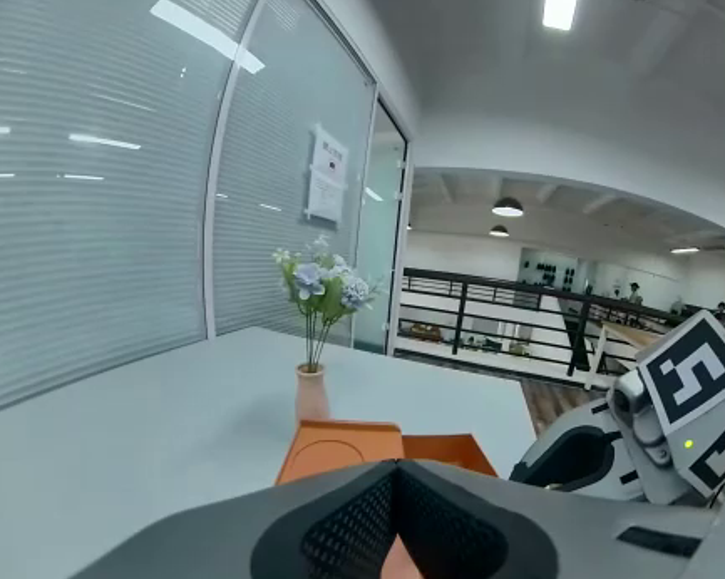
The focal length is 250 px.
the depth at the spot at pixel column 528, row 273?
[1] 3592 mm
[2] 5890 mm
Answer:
[1]
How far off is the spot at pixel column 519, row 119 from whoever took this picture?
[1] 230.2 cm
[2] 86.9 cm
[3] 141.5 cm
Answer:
[1]
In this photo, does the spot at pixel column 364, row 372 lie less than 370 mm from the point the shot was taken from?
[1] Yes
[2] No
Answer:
[2]
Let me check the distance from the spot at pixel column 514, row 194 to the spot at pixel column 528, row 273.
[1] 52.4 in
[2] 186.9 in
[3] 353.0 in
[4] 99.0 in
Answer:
[1]
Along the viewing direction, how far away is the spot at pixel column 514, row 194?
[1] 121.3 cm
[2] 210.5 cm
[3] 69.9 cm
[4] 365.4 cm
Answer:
[4]
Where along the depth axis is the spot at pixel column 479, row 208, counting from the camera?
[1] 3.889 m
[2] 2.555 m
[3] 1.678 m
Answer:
[1]
